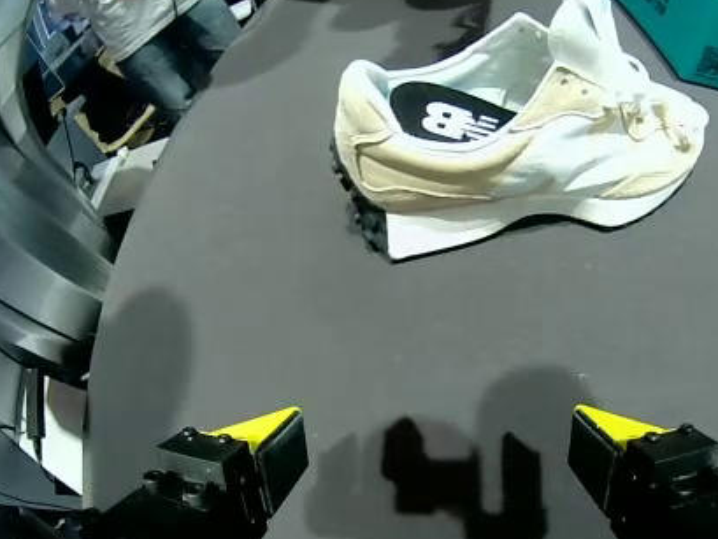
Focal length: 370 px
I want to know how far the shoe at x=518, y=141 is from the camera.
166mm
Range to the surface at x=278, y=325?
253mm
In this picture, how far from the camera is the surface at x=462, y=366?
208mm
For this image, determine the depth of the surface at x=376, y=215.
234mm
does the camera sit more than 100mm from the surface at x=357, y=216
Yes
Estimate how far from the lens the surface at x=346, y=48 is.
398mm
